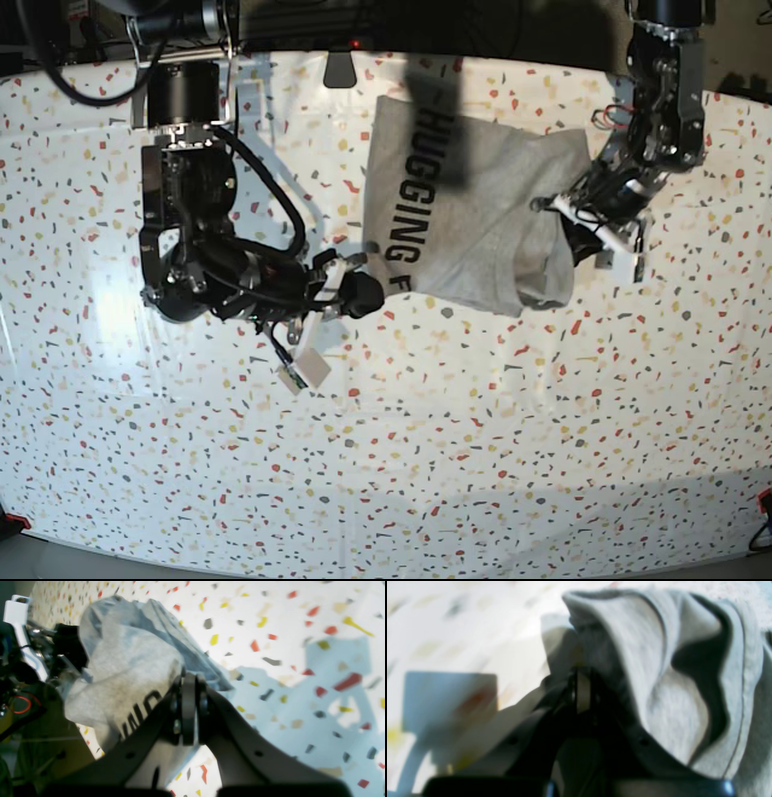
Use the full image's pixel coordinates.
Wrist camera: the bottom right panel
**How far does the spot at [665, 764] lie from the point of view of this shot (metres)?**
I'd estimate 0.055 m.

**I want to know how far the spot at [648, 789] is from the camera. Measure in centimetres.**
It's roughly 4.0 cm from the lens.

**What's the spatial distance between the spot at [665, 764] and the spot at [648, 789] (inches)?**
Close to 0.8 in.

